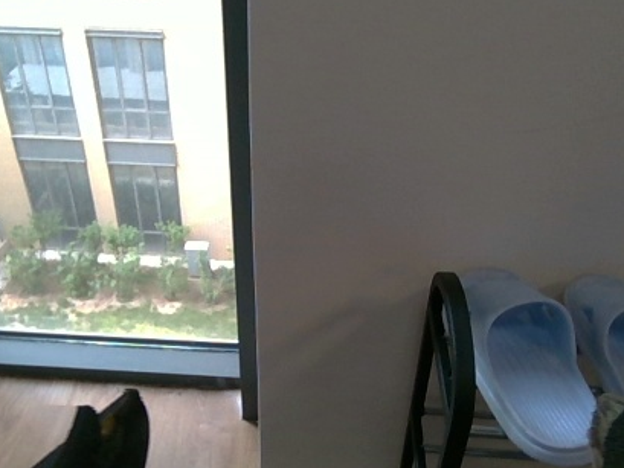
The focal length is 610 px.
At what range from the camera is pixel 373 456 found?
0.763 metres

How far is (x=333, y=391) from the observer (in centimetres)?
71.8

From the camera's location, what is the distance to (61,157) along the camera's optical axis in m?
1.015

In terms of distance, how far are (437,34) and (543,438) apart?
0.326m

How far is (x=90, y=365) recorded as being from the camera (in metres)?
1.205

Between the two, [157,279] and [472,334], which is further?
[157,279]

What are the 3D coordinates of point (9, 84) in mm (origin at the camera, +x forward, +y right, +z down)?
(960, -470, -231)

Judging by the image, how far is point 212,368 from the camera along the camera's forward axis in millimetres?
1176

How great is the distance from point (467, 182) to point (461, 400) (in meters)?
0.204

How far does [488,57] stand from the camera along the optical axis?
20.37 inches

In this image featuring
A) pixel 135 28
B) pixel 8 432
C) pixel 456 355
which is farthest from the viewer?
pixel 8 432

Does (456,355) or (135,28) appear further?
(135,28)

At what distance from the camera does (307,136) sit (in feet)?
1.862

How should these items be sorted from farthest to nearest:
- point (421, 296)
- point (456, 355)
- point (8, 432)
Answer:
point (8, 432)
point (421, 296)
point (456, 355)

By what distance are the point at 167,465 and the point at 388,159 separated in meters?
0.716

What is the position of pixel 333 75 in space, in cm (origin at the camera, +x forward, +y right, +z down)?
(53.8, 1.8, -13.6)

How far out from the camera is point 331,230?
609 millimetres

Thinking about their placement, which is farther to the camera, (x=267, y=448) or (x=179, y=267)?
(x=179, y=267)

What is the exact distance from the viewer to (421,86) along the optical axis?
534 mm

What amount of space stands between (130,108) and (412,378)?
590mm

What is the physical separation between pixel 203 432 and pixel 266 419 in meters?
0.358

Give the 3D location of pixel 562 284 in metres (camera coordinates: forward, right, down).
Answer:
(0.607, 0.250, 0.051)

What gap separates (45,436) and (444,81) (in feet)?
3.269
